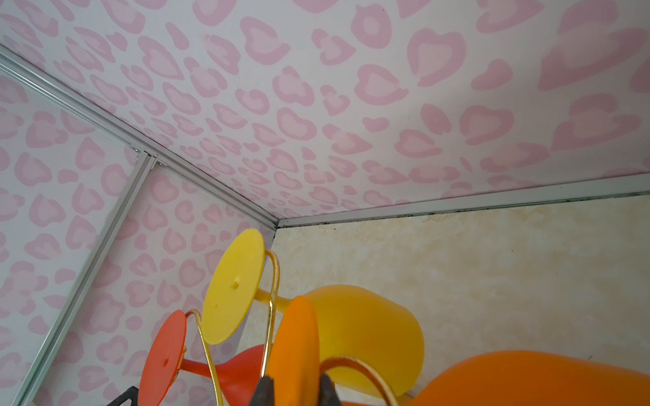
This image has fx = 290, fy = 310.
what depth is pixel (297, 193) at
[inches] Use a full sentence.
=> In this image, the depth of pixel (297, 193) is roughly 28.0 in.
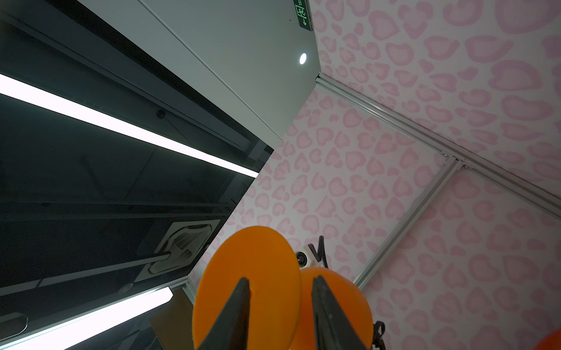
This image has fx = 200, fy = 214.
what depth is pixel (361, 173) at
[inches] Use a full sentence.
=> In this image, the depth of pixel (361, 173) is roughly 28.6 in.
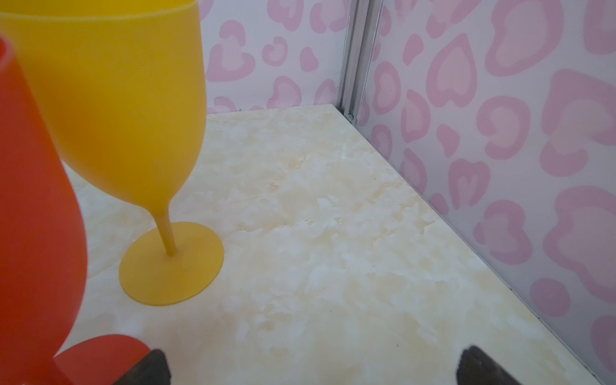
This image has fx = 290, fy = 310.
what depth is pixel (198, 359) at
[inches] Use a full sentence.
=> In this image, the depth of pixel (198, 359) is roughly 7.0 in.
